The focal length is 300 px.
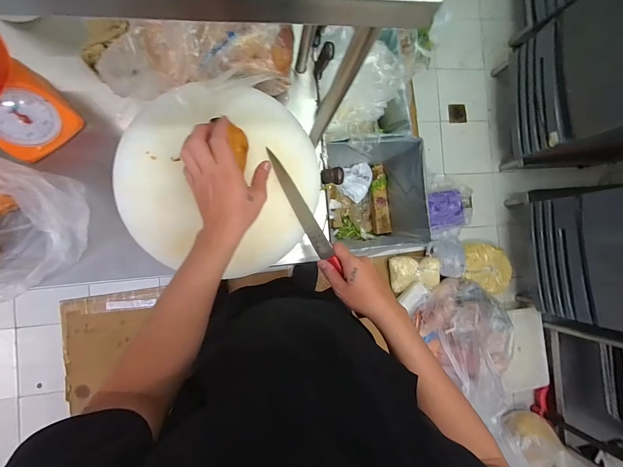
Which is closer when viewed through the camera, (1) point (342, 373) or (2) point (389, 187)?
(1) point (342, 373)

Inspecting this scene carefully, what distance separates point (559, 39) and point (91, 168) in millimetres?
1809

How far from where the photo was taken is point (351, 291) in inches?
18.83

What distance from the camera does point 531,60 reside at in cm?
145.9

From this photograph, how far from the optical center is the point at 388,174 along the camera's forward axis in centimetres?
118.6

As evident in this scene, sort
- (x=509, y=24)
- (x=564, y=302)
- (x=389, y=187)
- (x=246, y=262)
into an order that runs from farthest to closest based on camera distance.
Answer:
(x=509, y=24), (x=564, y=302), (x=389, y=187), (x=246, y=262)

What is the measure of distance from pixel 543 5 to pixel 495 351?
72.34 inches

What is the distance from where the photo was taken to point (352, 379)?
0.321 m

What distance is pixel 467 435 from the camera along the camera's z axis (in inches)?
15.97

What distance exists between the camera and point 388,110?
1.018m

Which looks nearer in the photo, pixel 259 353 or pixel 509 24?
pixel 259 353

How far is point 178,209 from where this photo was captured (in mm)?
549

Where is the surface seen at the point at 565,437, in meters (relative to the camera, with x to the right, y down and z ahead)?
(1.285, 1.034, 1.525)

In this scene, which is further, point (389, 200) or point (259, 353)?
point (389, 200)

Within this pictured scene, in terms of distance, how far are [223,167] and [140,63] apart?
274 millimetres

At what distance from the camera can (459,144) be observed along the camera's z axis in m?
1.721

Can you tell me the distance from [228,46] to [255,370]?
525 mm

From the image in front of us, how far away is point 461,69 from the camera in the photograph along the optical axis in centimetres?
173.3

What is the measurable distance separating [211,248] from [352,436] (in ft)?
0.921

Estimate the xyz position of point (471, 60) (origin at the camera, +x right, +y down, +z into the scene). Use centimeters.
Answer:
(95.6, -103.7, 180.3)

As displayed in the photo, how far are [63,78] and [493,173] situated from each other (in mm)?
1959

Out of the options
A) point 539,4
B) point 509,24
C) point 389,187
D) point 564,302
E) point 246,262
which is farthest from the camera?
point 509,24

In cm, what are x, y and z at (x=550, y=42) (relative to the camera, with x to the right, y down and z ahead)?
(107.0, -85.6, 135.2)
